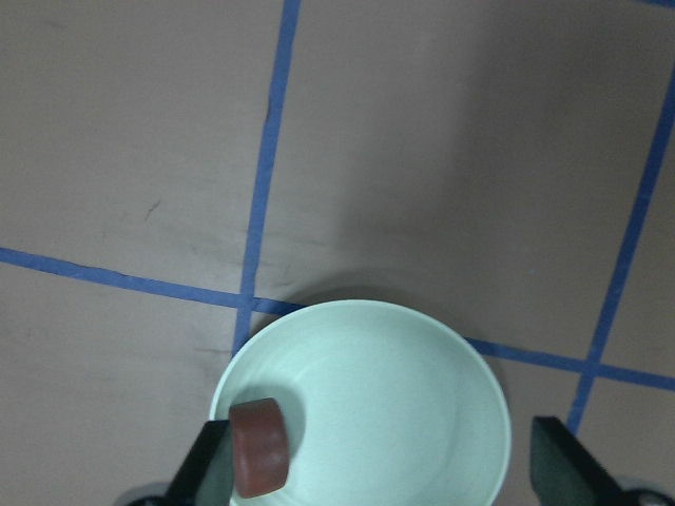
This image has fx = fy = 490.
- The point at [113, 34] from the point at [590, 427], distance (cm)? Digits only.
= 41
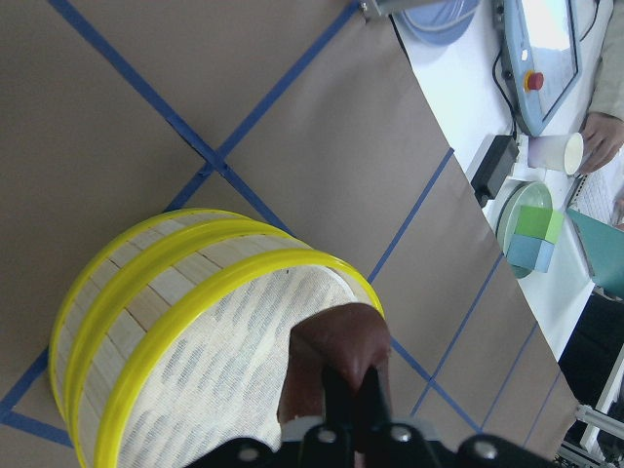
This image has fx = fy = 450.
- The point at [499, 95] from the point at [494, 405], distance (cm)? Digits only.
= 55
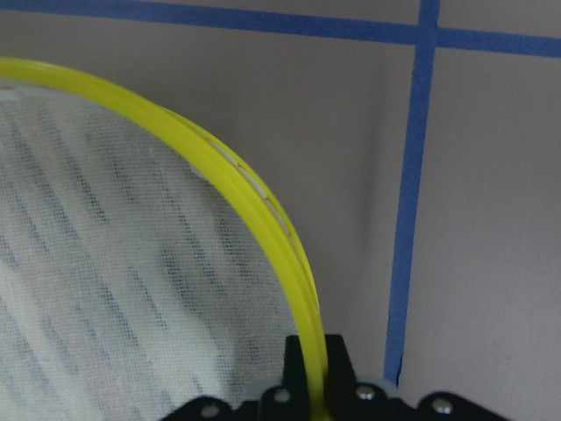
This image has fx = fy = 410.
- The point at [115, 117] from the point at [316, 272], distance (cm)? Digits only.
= 12
